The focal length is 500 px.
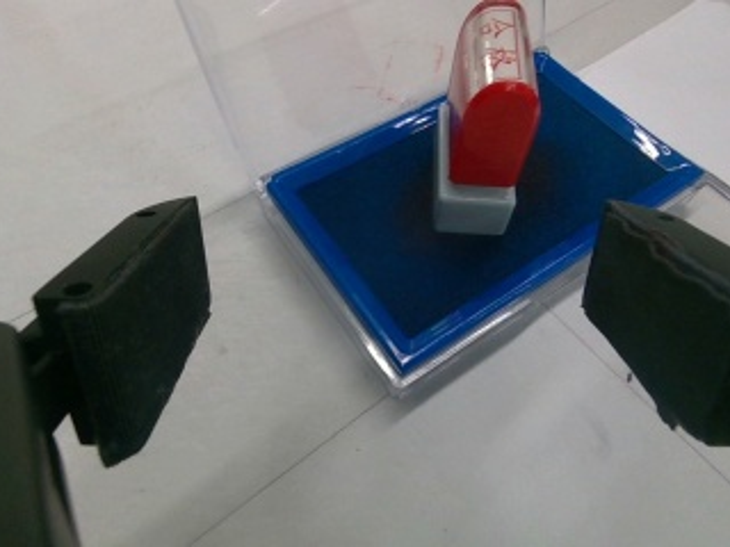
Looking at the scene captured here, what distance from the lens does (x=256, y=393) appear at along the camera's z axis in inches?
5.91

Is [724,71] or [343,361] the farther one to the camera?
[724,71]

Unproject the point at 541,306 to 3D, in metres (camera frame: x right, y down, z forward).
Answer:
(0.059, 0.011, 0.165)

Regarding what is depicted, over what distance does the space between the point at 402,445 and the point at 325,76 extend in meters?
0.16

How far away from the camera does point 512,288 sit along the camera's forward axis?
0.15 m

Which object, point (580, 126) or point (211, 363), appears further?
point (580, 126)

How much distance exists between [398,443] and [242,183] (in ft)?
0.37

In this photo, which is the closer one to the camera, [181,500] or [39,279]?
[181,500]

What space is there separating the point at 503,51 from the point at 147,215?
9.6cm

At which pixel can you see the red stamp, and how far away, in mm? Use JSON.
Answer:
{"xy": [489, 126], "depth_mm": 130}

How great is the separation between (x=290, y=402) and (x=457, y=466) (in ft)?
0.17

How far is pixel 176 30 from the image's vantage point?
0.24m

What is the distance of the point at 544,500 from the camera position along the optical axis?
0.13 metres

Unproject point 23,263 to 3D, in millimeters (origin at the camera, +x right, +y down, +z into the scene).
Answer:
(-121, -4, 174)

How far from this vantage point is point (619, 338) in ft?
0.30

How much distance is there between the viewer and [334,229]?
16.3cm

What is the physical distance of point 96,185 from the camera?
19.2cm

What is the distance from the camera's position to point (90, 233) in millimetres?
181
